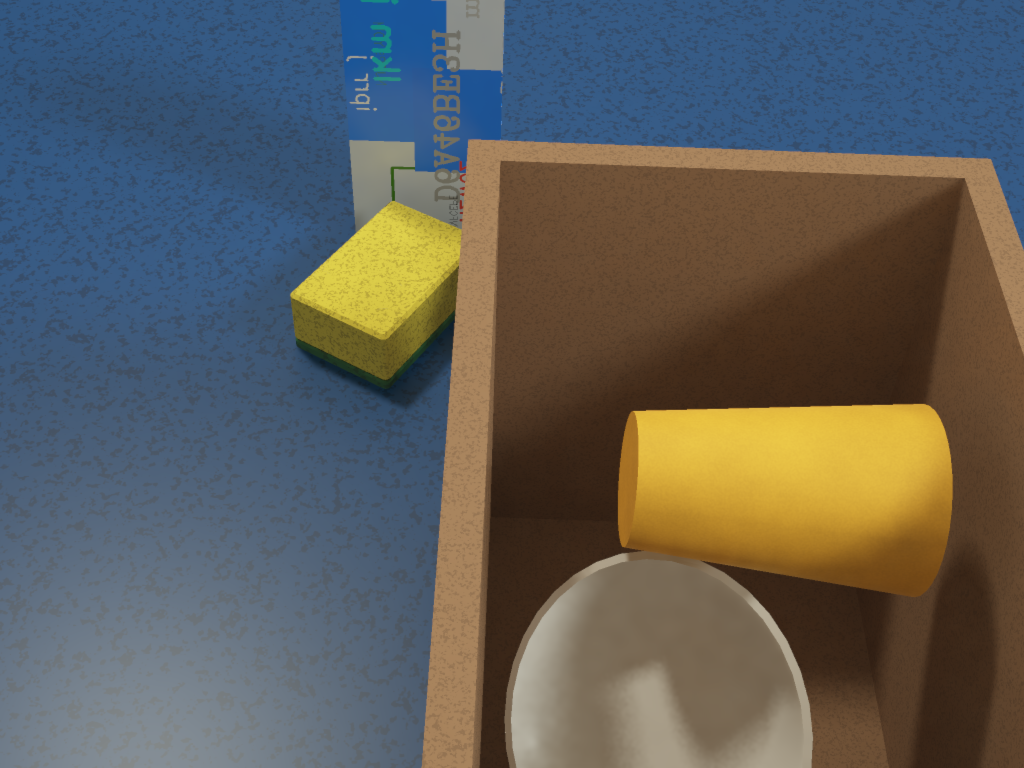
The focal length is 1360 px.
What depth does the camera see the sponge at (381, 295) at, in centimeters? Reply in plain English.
Estimated at 72.1 cm.
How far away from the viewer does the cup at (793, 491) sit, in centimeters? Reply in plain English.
Around 44.5 cm.
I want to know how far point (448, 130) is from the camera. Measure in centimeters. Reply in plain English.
Looks like 75.7 cm.
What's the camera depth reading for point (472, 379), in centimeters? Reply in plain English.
It's 43.2 cm away.
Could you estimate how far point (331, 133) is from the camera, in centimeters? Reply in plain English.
Maybe 88.4 cm.
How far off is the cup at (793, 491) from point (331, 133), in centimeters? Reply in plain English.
Close to 52.6 cm.
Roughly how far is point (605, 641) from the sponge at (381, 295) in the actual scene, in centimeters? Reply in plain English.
Just about 27.5 cm.
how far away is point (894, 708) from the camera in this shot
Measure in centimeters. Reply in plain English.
I'd say 57.7 cm.
